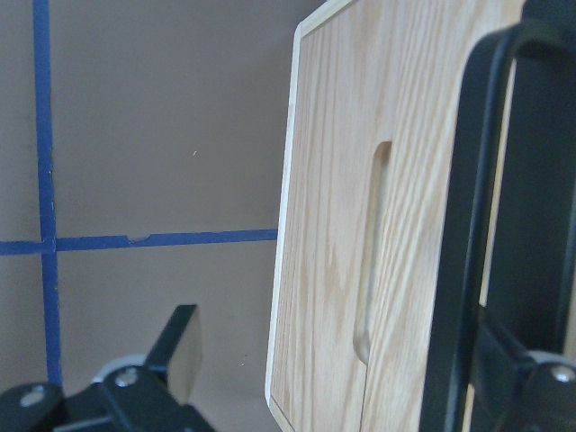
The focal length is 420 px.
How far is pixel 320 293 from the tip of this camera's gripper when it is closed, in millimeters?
128

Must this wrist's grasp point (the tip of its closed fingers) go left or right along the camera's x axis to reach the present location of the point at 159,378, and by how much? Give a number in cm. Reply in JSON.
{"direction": "left", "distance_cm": 4.5}

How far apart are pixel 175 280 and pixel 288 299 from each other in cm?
9.3

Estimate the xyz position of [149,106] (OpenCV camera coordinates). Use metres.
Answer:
(-0.110, -0.082, 0.318)

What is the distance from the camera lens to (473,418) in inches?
5.41

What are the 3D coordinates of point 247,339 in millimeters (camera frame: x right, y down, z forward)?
(-43, 110, 370)

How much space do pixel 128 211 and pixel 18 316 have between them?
0.106 metres

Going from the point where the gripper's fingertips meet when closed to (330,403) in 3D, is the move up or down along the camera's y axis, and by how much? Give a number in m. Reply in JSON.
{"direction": "down", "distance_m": 0.080}

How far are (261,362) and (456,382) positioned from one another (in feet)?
0.906

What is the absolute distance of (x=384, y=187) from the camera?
226 mm

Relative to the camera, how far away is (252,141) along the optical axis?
35.0 centimetres

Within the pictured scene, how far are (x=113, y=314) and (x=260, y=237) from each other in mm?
131

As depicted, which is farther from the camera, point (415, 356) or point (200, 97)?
point (200, 97)

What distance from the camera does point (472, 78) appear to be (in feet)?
0.410

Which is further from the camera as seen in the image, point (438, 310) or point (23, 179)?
point (23, 179)

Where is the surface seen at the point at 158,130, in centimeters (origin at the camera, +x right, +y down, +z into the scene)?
(-10.5, -6.5, 32.2)

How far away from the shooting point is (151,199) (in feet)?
1.072

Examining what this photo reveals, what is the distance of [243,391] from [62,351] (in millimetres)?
152

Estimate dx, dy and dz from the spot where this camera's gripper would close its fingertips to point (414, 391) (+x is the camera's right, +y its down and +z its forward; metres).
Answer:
(0.043, 0.042, 0.032)

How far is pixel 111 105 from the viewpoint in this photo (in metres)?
0.308

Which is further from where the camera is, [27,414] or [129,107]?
[129,107]

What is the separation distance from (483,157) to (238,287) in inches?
10.77

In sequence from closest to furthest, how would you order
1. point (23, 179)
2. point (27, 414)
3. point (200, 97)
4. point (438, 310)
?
point (27, 414) → point (438, 310) → point (23, 179) → point (200, 97)

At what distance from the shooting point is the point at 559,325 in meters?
0.128

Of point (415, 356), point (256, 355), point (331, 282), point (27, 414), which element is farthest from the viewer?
point (256, 355)

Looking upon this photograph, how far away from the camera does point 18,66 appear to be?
11.20 inches

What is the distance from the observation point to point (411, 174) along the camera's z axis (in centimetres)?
20.1
